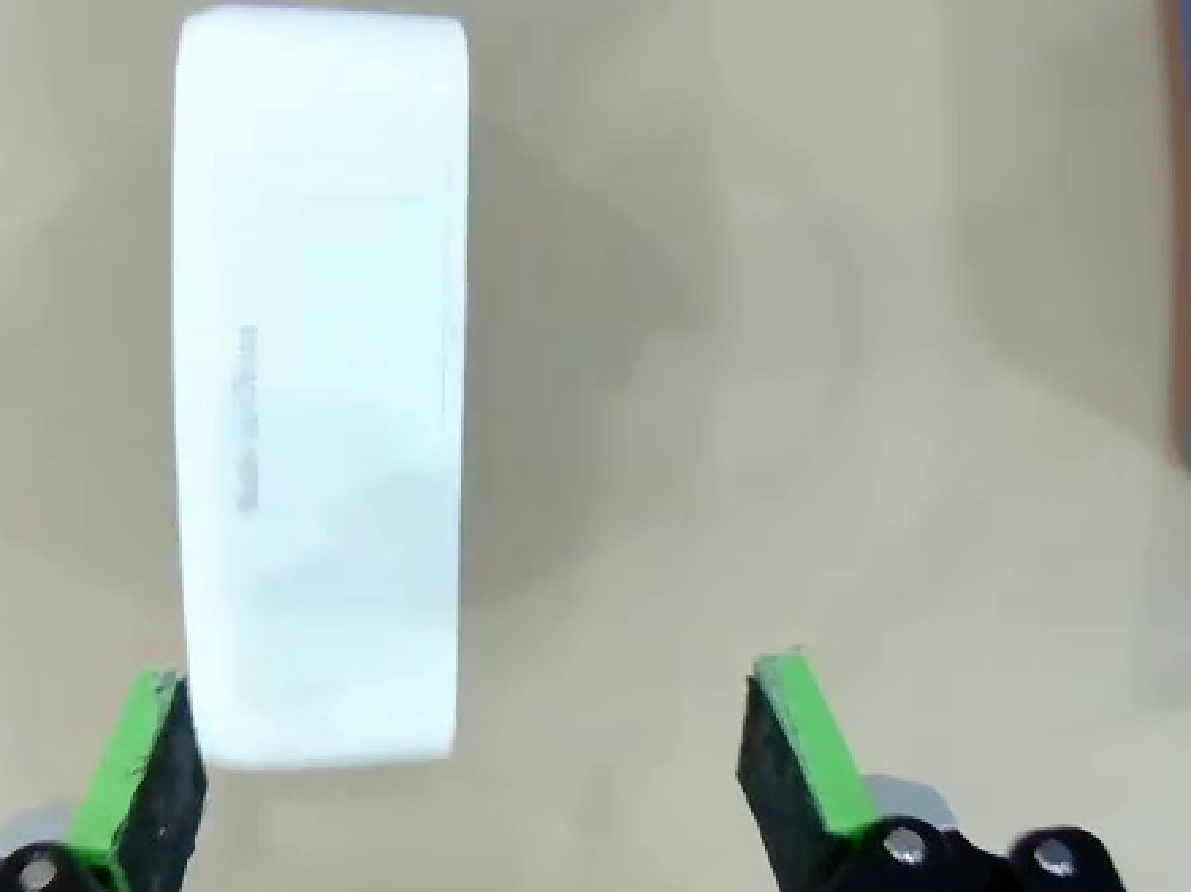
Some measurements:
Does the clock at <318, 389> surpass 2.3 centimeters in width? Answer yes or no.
yes

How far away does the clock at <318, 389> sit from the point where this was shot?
~157 millimeters

